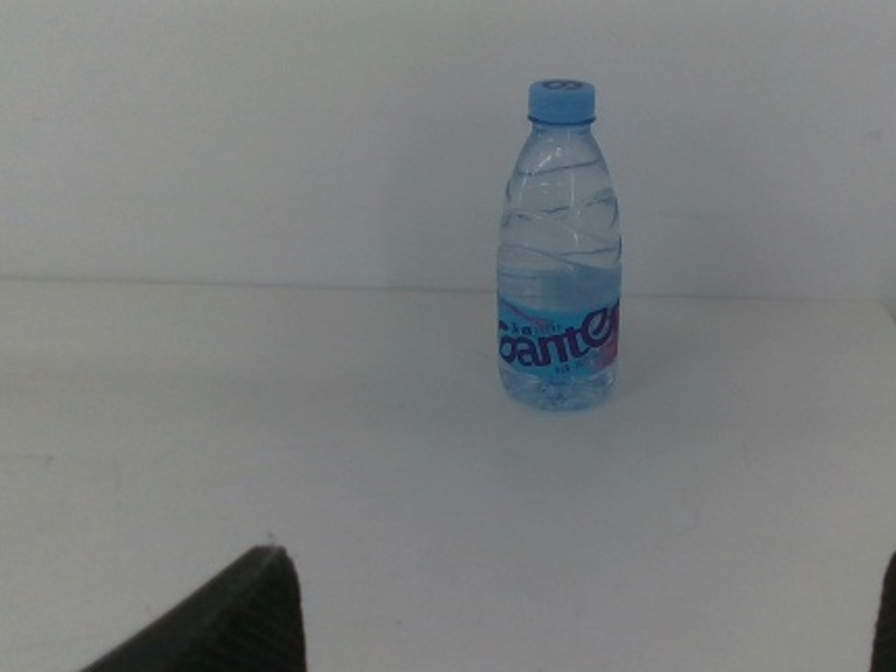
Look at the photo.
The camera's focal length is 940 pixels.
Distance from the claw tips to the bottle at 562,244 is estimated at 36.8 cm.
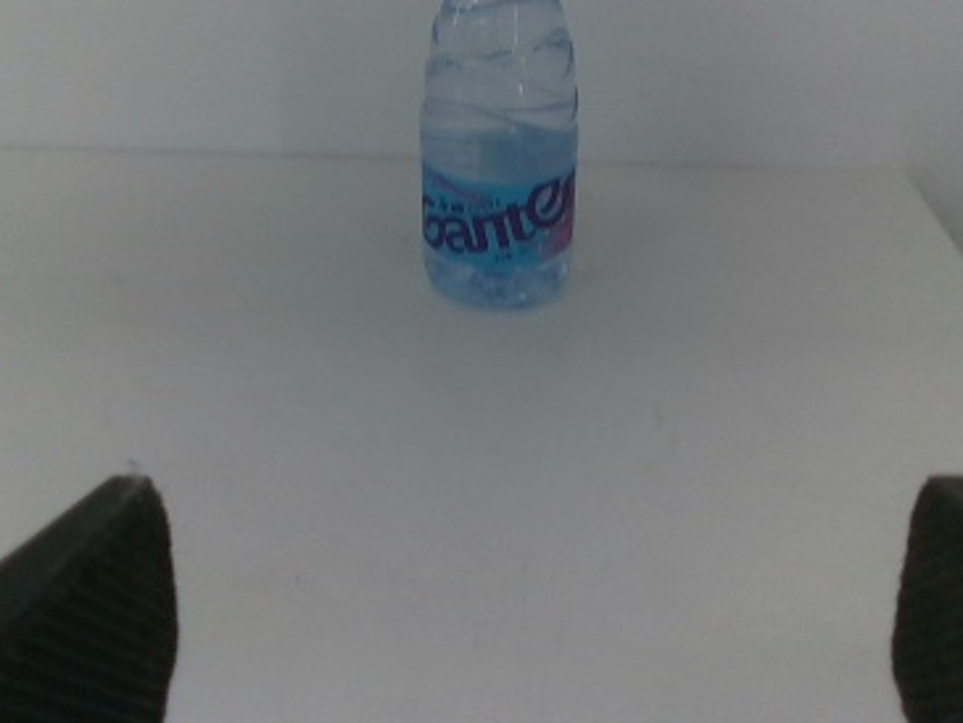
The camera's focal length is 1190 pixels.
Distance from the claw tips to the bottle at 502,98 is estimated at 36.9 cm.
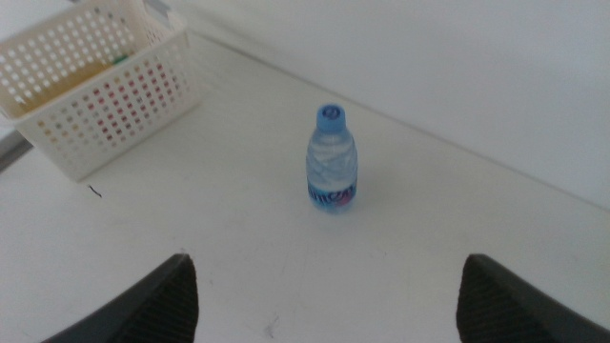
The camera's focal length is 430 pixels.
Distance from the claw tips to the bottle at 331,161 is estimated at 38.2 cm.
